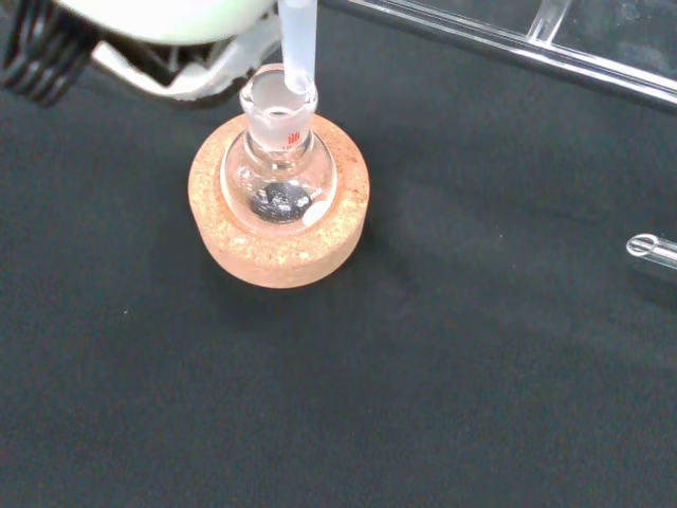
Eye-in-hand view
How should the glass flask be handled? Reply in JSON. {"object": "glass flask", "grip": "gentle, around the neck", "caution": "fragile; keep upright and avoid knocking it"}
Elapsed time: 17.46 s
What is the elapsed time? 17.46 s
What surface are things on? They are on a dark, nearly black, flat surface.
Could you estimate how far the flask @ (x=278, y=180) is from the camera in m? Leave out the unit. 0.263
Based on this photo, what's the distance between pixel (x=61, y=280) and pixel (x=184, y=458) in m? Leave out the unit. 0.097
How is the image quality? The image is somewhat grainy, with bright, washed-out areas near the top left.
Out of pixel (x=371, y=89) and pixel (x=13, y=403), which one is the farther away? pixel (x=371, y=89)
